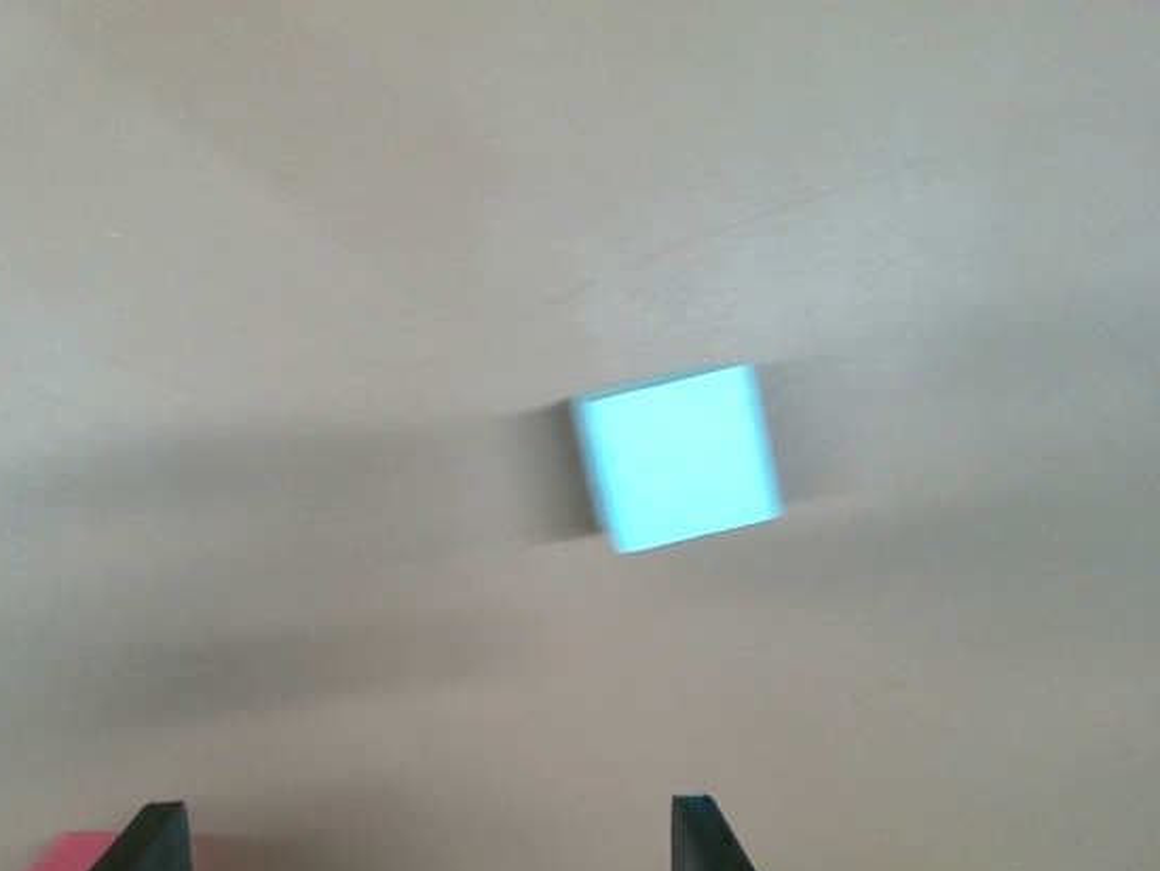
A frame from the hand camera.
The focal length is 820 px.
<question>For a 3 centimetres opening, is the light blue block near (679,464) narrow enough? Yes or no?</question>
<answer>no</answer>
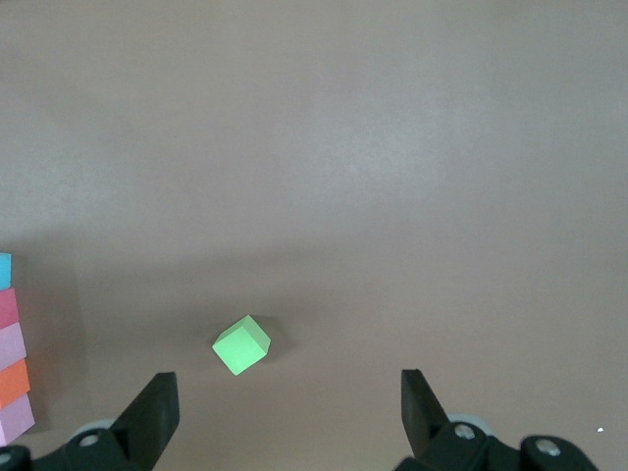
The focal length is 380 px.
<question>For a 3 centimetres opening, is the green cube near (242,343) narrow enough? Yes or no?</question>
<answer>no</answer>
